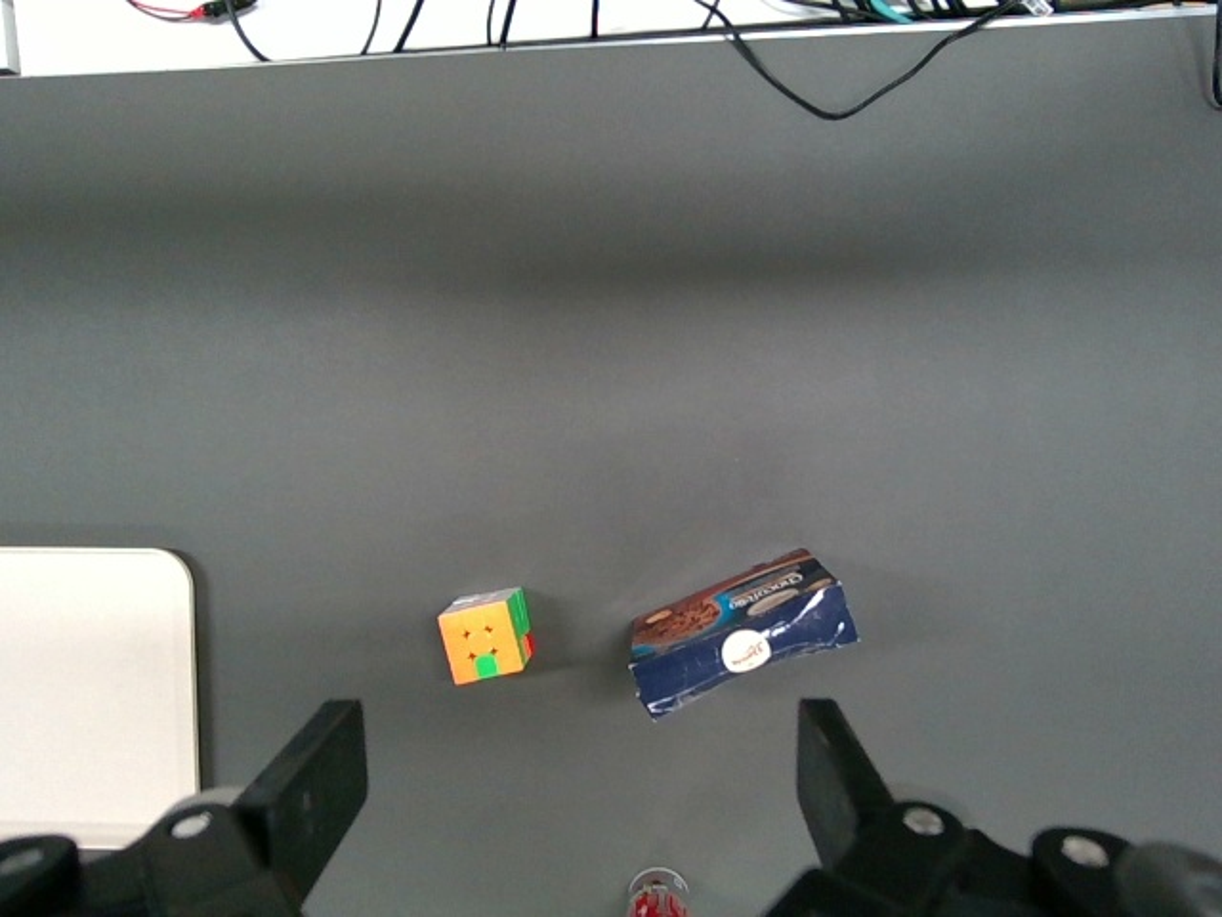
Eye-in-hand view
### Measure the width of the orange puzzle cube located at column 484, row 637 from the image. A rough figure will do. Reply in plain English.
0.06 m or so.

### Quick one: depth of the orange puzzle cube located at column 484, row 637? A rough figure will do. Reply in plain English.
Roughly 0.56 m.

